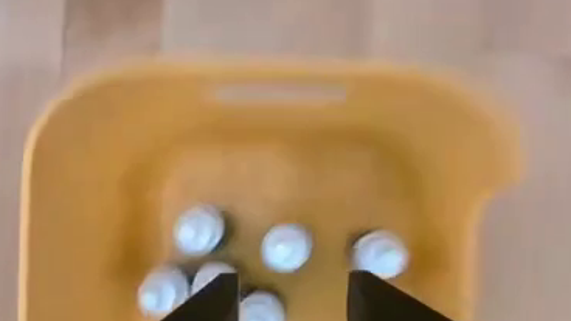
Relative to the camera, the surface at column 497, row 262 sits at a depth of 215mm.
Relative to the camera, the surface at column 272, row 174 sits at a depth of 220mm.
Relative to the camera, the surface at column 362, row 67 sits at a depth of 147mm.
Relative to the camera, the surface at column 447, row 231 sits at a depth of 195mm.
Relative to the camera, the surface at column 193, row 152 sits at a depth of 217mm.
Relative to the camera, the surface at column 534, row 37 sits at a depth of 226mm.
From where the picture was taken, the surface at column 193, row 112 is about 182mm away.
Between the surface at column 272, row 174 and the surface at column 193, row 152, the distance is 36mm.
